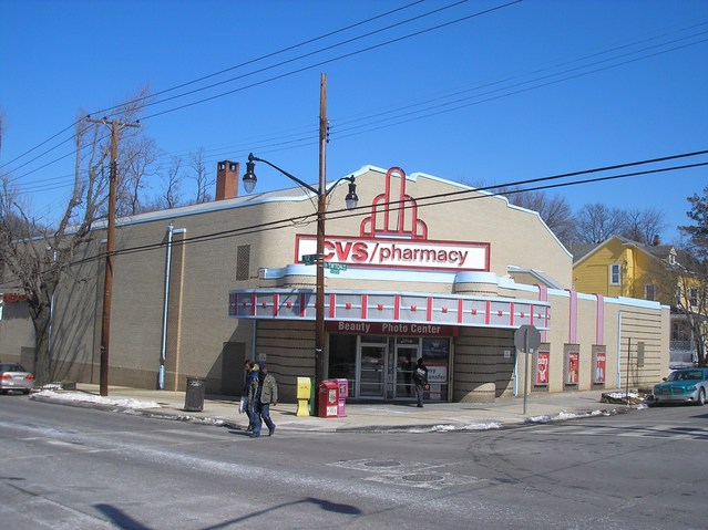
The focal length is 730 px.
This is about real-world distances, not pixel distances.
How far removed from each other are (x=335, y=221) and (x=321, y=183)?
644cm

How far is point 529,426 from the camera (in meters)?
20.6

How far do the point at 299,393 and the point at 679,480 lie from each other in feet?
39.6

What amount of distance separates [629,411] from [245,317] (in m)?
14.2

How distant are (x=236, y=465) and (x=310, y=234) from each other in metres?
15.9

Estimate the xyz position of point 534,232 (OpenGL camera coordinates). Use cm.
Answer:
(853, 152, -3440)

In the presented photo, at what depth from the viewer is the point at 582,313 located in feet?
109

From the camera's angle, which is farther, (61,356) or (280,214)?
(61,356)

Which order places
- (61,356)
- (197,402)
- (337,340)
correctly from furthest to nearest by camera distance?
(61,356), (337,340), (197,402)

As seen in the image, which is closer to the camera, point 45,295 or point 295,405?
point 295,405

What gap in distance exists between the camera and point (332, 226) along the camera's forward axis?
2769 cm

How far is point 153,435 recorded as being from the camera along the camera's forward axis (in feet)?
53.8

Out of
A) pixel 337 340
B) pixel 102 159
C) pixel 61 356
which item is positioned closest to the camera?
pixel 337 340

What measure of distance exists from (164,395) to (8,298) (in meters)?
20.3

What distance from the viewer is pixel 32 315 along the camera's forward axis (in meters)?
31.9

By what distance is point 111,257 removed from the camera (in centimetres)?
2759

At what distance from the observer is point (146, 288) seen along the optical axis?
32914mm

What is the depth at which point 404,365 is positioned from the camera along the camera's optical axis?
26780 millimetres

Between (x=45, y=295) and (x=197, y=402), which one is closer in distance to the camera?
(x=197, y=402)

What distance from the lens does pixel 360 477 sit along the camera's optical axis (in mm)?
11070

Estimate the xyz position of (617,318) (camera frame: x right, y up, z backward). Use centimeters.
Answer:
(1309, -264, -3615)

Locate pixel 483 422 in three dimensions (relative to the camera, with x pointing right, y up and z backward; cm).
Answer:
(369, -448, -2073)

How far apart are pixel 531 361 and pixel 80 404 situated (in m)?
17.3
